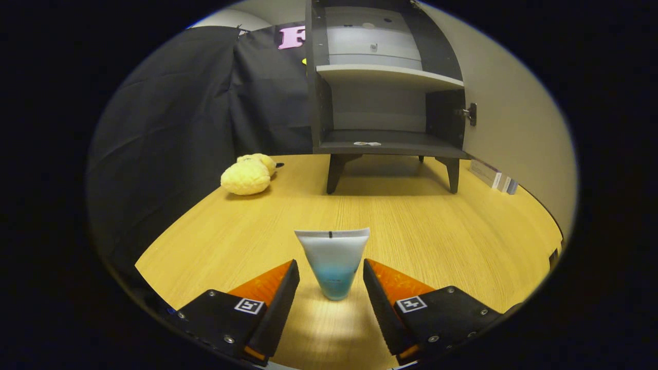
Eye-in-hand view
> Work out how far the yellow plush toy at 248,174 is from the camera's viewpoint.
Approximately 35.5 cm.
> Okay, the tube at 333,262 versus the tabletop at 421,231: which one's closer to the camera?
The tube is closer to the camera.
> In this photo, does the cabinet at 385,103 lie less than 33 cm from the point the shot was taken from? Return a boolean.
false
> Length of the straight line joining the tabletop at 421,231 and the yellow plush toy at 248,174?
Somewhere around 38.0 cm.
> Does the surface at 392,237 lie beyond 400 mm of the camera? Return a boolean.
false
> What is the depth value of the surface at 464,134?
26.2 cm or so.
